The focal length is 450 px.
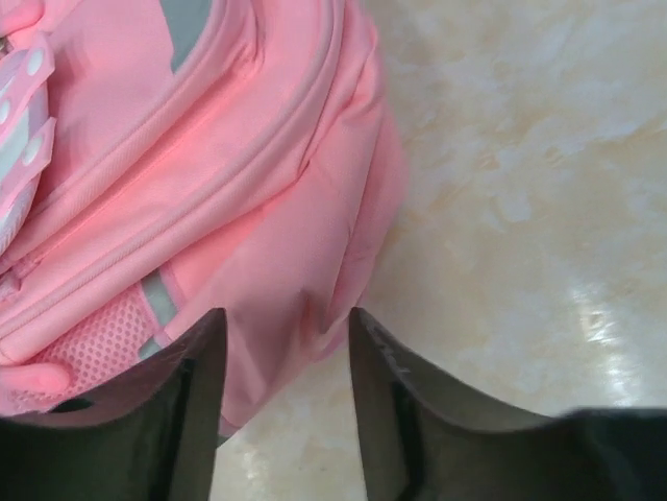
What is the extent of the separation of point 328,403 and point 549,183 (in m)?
0.16

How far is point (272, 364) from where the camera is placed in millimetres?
167

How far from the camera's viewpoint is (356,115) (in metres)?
0.18

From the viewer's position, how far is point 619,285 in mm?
209

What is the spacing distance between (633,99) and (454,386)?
200 mm

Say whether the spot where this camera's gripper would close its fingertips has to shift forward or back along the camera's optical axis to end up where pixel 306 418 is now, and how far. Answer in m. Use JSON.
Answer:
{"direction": "forward", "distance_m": 0.098}

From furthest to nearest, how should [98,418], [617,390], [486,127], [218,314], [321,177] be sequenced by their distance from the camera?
1. [486,127]
2. [617,390]
3. [321,177]
4. [218,314]
5. [98,418]

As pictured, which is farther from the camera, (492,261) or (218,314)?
(492,261)

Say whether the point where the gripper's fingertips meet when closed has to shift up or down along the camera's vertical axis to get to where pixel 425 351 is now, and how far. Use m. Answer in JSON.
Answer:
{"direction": "down", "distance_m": 0.029}

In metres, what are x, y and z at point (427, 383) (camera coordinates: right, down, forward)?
(0.018, 0.026, 0.088)

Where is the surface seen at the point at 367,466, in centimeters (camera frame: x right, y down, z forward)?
(0.8, 5.4, 11.2)

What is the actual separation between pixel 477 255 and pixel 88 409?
0.20m

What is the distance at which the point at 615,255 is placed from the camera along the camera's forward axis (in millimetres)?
211

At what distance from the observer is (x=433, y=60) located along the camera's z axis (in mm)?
251

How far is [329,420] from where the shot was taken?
0.792ft

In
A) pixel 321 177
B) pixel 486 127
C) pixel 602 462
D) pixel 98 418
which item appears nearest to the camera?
pixel 602 462

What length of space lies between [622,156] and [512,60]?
0.235 ft

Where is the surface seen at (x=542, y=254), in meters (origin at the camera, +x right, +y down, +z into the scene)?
(0.099, 0.002, 0.220)

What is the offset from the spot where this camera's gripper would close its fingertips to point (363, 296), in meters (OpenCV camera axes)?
(0.030, 0.003, 0.095)

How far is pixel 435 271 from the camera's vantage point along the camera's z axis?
0.23 m

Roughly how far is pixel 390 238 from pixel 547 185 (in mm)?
80

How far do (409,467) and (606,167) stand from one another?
0.648ft

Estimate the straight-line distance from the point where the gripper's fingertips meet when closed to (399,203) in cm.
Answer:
11.4

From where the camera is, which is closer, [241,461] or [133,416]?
[133,416]

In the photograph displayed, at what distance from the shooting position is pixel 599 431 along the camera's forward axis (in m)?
0.04

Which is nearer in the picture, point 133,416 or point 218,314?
point 133,416

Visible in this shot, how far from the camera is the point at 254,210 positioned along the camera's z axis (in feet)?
0.57
